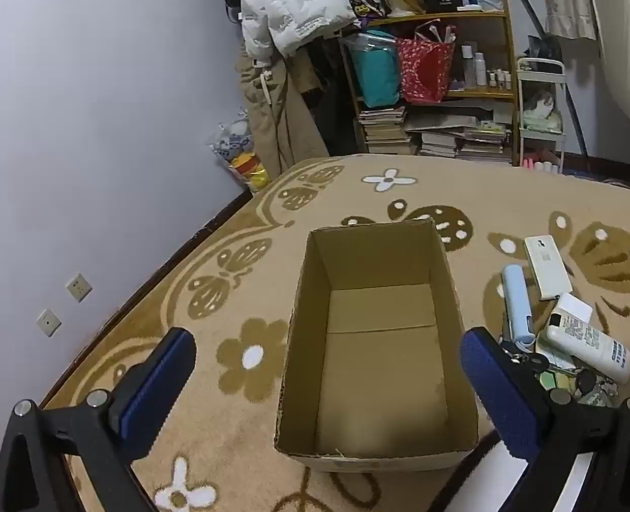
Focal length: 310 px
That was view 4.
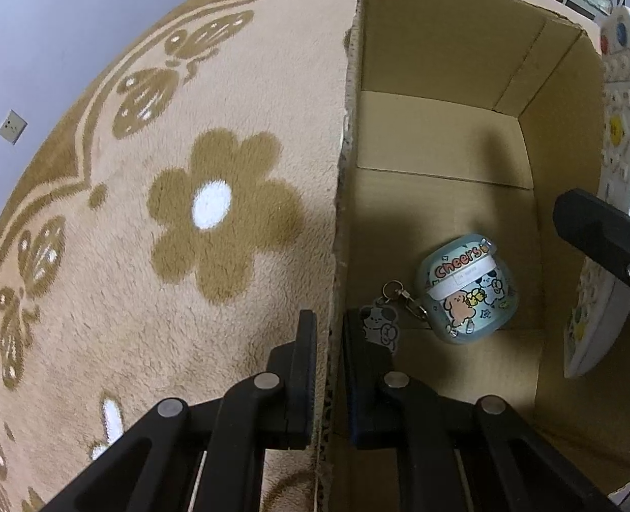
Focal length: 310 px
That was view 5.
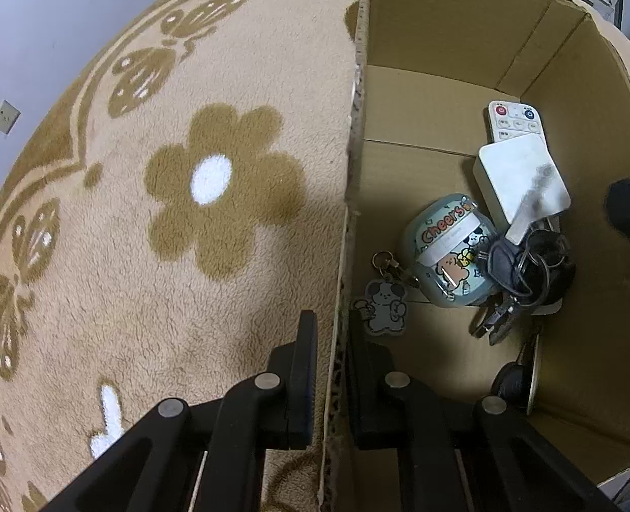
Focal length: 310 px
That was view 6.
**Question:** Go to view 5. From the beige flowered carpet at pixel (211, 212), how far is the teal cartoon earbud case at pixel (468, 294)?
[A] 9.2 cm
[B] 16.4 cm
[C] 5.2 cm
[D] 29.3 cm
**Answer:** B

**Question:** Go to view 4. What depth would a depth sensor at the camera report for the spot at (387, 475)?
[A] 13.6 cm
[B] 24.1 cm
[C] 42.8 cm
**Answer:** B

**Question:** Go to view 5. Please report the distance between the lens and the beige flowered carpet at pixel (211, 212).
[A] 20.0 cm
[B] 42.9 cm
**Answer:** A

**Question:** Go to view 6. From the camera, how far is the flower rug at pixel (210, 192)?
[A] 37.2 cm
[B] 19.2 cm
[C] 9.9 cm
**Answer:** B

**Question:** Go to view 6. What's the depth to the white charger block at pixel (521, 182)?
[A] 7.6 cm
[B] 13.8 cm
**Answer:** B

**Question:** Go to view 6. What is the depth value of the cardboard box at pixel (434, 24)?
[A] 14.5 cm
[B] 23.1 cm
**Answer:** A

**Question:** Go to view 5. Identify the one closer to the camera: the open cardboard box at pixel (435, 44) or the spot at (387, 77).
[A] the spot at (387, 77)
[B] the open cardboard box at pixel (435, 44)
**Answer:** B

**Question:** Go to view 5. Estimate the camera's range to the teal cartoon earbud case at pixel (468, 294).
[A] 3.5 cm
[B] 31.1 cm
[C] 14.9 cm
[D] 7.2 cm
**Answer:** C

